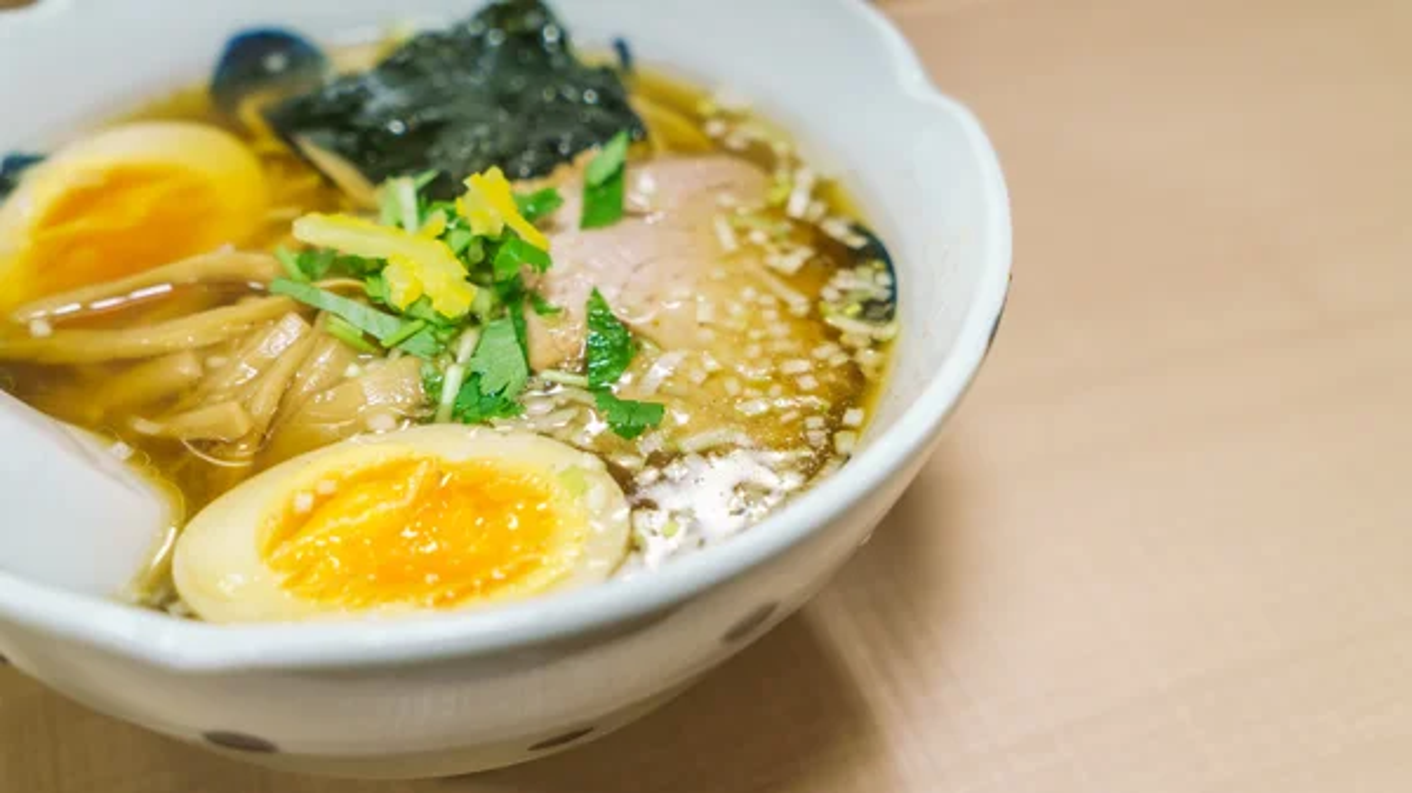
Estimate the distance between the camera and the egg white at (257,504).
Around 20.6 cm
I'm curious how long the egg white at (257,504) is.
Around 5.6 cm
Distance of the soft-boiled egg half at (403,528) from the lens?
Around 20.1 cm
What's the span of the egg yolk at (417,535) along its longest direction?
Around 3.6 cm
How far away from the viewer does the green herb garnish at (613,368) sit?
Around 23.8 cm
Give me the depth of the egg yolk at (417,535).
Around 20.0 cm
